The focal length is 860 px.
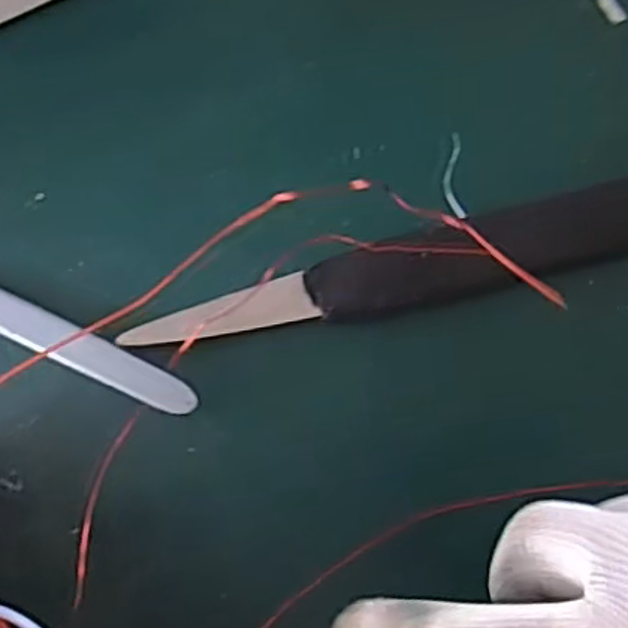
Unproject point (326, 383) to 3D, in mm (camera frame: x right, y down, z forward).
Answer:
(5, 26, 322)

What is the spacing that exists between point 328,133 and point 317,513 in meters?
0.147

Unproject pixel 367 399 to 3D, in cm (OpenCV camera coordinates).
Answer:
(2.0, 3.2, 31.9)

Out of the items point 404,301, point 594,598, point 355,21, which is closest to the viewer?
point 594,598

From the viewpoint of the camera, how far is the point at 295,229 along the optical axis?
1.098ft

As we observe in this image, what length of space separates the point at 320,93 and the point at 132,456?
0.159 meters

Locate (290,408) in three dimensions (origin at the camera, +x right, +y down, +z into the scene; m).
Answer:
(-0.008, 0.035, 0.323)

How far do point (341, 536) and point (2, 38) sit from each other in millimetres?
247

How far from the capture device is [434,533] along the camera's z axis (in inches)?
11.66

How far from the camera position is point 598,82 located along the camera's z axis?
0.329 meters

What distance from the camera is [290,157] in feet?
1.122

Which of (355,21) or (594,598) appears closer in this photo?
(594,598)

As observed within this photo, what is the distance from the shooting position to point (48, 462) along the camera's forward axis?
328 mm

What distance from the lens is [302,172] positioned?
340 mm

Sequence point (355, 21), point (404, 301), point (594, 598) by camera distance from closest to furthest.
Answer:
1. point (594, 598)
2. point (404, 301)
3. point (355, 21)

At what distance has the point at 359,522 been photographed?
0.316m

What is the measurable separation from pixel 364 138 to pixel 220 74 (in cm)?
6.6

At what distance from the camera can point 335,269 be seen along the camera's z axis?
317mm

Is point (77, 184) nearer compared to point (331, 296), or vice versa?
point (331, 296)

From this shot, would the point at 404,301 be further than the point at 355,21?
No

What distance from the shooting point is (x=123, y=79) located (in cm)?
35.7

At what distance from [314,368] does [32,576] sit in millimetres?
129

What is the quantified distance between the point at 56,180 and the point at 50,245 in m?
0.028
